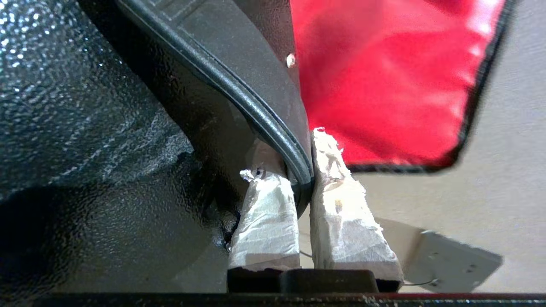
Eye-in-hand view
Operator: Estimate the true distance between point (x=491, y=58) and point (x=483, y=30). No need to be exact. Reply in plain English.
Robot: A straight line from point (x=491, y=58) to point (x=483, y=30) would be 2 cm long.
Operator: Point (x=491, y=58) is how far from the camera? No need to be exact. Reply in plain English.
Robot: Point (x=491, y=58) has a depth from the camera of 20 cm.
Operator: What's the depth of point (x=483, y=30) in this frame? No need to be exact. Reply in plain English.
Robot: The camera is separated from point (x=483, y=30) by 19 cm.
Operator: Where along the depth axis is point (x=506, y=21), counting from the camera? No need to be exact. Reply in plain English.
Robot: The camera's distance to point (x=506, y=21) comes out to 18 cm.
